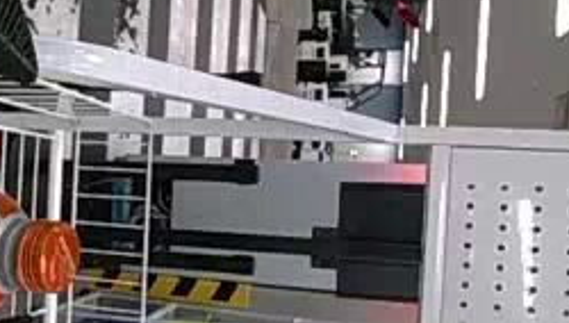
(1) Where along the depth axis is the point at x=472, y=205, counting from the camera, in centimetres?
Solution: The camera is 42.1 cm from the point at x=472, y=205.
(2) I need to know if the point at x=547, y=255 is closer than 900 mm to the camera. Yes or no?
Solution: yes
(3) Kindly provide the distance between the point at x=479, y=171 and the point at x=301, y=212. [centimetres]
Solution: That's roughly 152.2 cm.
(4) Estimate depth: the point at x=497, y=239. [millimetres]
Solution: It's 416 mm away.
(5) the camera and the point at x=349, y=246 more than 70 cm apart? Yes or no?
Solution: yes
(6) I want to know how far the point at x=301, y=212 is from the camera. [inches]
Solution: 75.9 in, roughly.
